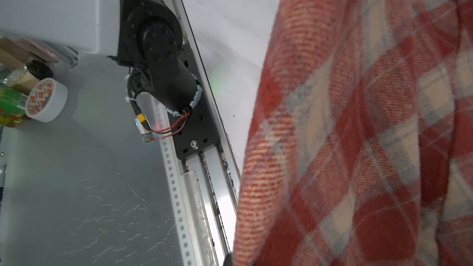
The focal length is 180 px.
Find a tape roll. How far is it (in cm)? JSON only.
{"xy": [46, 101], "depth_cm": 40.3}
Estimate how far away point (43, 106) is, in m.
0.402
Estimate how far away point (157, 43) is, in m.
0.189
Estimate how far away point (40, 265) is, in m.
0.312
